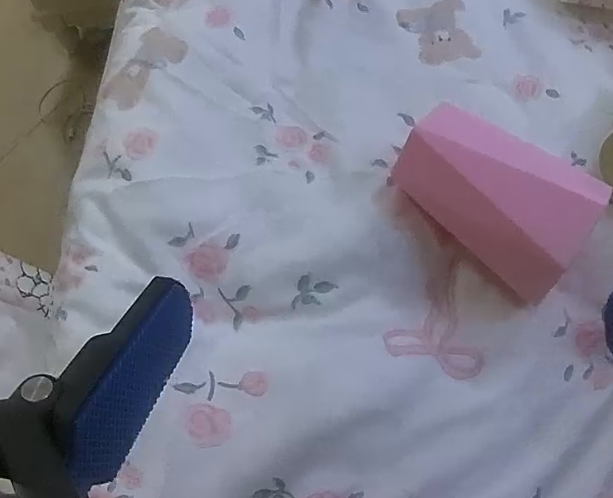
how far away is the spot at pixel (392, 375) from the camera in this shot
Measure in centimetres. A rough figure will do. approx. 22 cm
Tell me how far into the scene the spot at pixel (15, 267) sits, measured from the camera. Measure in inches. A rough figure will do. approx. 23 in
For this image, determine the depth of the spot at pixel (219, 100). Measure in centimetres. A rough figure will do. approx. 28 cm
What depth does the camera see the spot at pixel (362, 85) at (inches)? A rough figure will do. approx. 11 in
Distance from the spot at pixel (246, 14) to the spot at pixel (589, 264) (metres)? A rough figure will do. approx. 0.27 m
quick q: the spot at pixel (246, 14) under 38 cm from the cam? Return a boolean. true
